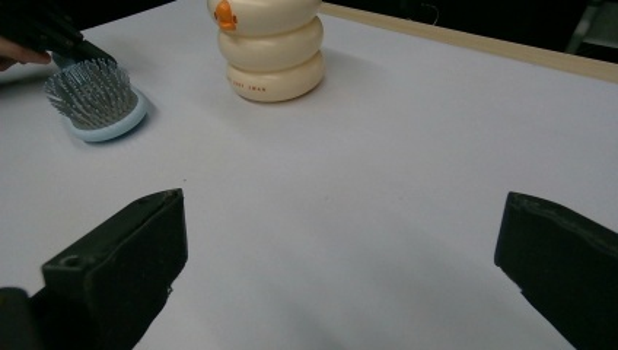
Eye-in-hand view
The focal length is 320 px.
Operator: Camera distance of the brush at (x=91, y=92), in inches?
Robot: roughly 11.4 in
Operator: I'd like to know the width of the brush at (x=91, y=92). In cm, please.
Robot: roughly 6.7 cm
